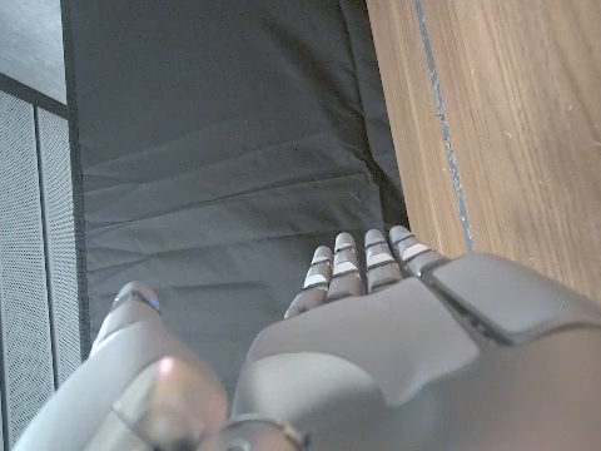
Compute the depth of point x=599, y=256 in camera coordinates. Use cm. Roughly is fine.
~14cm.

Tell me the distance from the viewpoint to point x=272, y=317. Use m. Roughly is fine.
~0.58m.

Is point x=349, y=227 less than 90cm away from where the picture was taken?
Yes.

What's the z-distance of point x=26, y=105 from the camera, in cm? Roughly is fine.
~125cm.

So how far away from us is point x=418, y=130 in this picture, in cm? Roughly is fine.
~40cm.

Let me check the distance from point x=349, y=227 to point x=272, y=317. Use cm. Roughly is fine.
~24cm.

